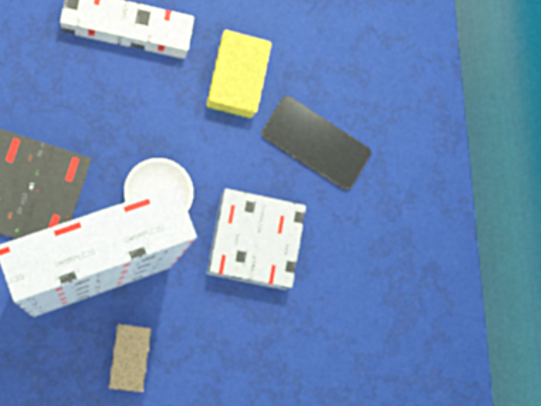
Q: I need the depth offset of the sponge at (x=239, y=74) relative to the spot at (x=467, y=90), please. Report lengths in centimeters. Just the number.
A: -22.3
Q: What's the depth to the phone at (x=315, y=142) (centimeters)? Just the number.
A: 125.3
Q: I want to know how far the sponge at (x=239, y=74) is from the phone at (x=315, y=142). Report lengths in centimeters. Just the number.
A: 14.5
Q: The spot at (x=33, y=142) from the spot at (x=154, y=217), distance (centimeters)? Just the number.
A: 35.6
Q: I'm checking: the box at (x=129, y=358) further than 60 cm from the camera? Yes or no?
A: Yes
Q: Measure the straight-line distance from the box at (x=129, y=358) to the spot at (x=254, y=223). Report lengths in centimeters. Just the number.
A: 24.2
